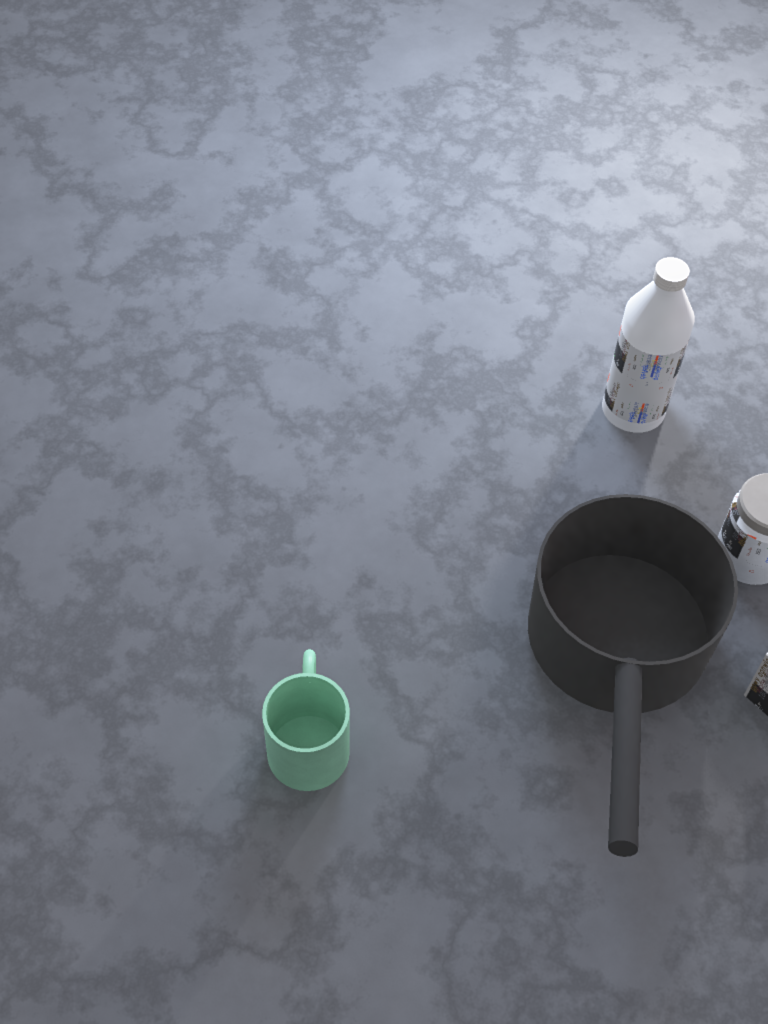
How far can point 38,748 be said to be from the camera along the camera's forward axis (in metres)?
1.123

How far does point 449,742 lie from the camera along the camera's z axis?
1134 mm

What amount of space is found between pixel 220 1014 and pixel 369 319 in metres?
0.721

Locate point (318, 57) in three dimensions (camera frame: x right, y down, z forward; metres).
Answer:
(-0.082, -0.570, 1.660)

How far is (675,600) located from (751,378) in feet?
0.967

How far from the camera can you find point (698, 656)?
1088mm

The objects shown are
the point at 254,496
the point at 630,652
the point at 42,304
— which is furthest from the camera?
the point at 42,304

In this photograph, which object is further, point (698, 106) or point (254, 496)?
point (698, 106)

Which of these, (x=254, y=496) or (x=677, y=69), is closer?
(x=254, y=496)

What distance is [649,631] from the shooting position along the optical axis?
3.924ft

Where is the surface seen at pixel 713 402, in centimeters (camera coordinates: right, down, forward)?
(33.7, -11.2, 135.5)

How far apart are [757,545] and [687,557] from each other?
0.204 feet

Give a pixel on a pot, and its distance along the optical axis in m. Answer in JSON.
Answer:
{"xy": [629, 607], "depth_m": 1.210}

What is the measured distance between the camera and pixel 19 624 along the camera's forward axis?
3.906 feet

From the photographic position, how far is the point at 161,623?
1.194m

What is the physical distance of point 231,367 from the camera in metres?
1.368

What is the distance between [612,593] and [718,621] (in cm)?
10.4

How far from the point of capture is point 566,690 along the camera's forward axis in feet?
3.800
